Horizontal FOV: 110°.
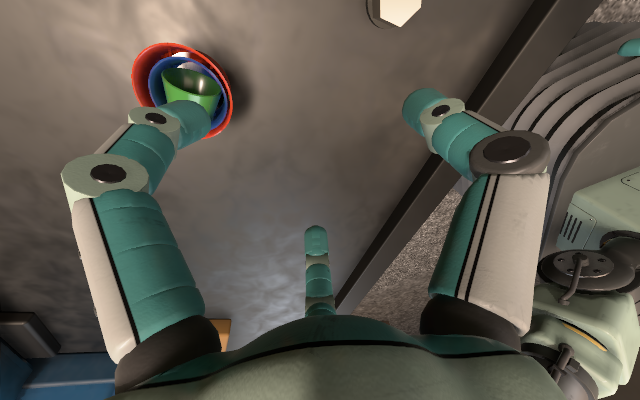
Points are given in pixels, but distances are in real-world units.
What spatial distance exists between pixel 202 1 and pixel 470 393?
352 mm

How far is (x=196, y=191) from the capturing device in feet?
1.266

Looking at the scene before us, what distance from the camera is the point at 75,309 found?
53.8 centimetres

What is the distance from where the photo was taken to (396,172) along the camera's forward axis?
1.384ft

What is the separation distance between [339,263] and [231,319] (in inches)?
15.06

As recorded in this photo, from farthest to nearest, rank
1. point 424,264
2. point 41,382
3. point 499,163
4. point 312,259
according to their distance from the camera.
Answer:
point 424,264, point 41,382, point 312,259, point 499,163

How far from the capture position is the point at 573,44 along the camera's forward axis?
432mm

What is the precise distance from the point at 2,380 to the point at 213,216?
669 millimetres

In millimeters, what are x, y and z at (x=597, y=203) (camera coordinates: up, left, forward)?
(-5, -434, 352)

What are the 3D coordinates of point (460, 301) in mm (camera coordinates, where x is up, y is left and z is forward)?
(-22, -31, 49)

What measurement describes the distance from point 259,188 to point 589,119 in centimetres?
51.6

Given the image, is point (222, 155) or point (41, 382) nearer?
point (222, 155)

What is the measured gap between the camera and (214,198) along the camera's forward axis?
0.400 m

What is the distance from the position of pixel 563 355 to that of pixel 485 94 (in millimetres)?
333

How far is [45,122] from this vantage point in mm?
291

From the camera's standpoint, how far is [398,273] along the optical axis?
218.3 cm

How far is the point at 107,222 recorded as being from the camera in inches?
2.10

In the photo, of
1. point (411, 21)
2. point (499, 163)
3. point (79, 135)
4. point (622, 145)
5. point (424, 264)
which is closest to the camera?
point (499, 163)

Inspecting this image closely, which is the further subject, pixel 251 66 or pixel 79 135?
pixel 79 135

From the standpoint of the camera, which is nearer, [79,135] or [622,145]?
[79,135]

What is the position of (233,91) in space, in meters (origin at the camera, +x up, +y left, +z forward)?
(0.144, 0.115, 0.300)

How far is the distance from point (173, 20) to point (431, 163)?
0.412m

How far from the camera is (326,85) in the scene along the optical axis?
0.312 meters
